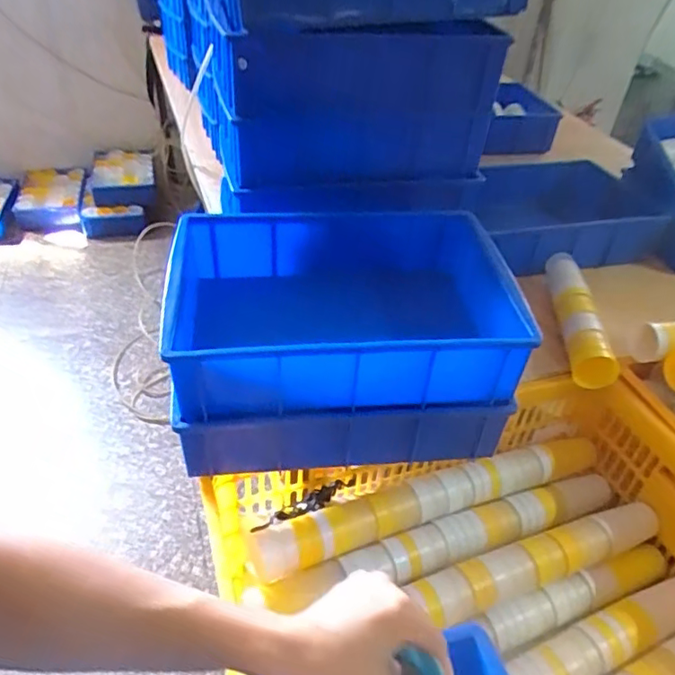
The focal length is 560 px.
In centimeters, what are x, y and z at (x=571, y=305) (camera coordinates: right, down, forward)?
(38.3, -5.2, 92.5)

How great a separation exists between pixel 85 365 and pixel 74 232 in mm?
768

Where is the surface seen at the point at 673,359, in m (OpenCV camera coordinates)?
(0.479, 0.031, 0.805)

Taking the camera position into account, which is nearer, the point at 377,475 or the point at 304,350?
the point at 304,350

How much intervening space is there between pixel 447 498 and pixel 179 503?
93.2 cm

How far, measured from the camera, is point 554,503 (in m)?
0.887

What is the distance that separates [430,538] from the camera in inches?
30.71

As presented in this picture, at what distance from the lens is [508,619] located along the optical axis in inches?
28.99

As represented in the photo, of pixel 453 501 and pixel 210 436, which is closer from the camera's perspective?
pixel 210 436

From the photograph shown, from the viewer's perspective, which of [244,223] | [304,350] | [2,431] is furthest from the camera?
[2,431]

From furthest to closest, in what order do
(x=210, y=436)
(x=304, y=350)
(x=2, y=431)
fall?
(x=2, y=431) → (x=210, y=436) → (x=304, y=350)

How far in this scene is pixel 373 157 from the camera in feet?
3.360

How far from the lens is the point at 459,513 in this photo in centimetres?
81.1

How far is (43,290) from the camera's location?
2.088m

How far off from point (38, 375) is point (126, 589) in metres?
1.728

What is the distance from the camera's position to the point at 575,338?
0.851 m

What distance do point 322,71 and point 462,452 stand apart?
552 millimetres

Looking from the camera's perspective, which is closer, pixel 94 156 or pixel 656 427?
pixel 656 427

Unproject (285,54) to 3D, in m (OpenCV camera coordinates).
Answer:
(-0.073, -0.400, 0.798)

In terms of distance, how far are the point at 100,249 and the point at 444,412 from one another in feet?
6.754

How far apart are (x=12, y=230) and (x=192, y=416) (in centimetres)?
205.6

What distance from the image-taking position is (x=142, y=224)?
7.747 feet

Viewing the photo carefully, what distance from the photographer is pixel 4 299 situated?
2.009 metres
